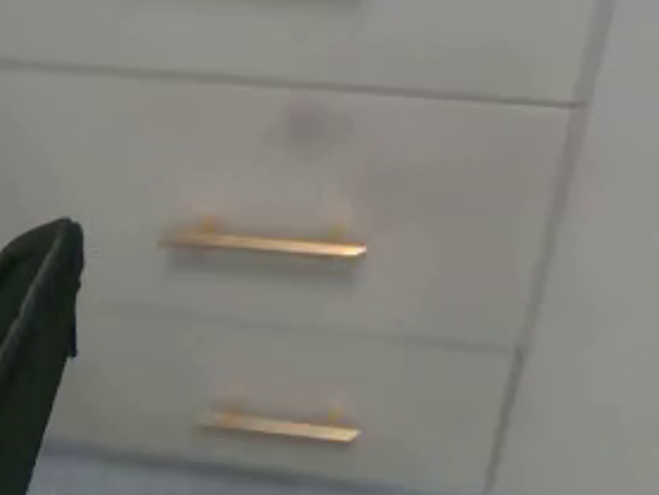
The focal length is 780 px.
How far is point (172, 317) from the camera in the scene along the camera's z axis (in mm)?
712

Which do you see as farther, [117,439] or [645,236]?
[117,439]

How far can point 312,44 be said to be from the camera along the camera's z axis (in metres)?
0.503

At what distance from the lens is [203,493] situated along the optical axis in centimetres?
85.4

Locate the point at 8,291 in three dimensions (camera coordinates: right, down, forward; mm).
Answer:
(-46, 6, 110)

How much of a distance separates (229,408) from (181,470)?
0.439 feet

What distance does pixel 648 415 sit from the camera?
73.1cm

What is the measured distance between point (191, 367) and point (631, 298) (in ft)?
1.346

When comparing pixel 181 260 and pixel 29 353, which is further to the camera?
pixel 181 260

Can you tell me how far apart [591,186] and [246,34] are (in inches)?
10.38

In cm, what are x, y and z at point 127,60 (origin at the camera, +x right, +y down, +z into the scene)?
(-13.7, -12.6, 52.7)

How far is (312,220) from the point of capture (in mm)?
605

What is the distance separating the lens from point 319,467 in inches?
33.97

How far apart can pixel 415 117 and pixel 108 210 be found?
0.262 metres

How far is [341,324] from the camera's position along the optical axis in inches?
27.13

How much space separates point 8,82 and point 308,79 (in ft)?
0.706

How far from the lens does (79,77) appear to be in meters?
0.541

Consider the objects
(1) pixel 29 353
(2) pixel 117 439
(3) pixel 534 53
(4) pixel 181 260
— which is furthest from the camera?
(2) pixel 117 439

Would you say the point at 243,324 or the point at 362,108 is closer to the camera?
the point at 362,108

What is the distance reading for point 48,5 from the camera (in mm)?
504

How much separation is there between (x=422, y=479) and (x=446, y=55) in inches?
20.60

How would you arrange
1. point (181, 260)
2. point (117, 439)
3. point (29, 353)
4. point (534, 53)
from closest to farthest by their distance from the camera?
point (29, 353) < point (534, 53) < point (181, 260) < point (117, 439)

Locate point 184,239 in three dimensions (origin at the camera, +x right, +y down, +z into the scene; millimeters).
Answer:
(-116, -6, 623)
